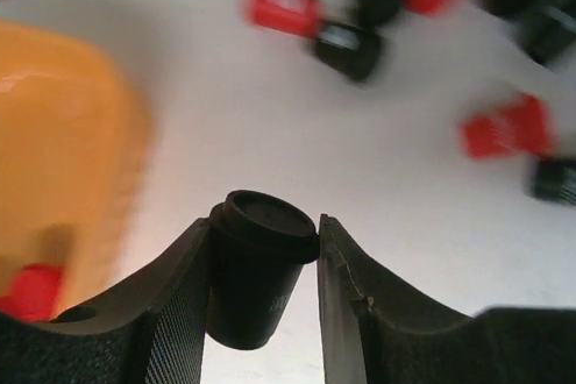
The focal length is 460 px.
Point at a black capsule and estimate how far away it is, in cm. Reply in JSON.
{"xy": [349, 49], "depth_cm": 26.6}
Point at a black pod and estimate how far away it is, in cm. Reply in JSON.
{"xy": [264, 239], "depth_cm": 13.4}
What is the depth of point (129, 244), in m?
0.317
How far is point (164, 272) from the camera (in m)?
0.098
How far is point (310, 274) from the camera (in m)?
0.290
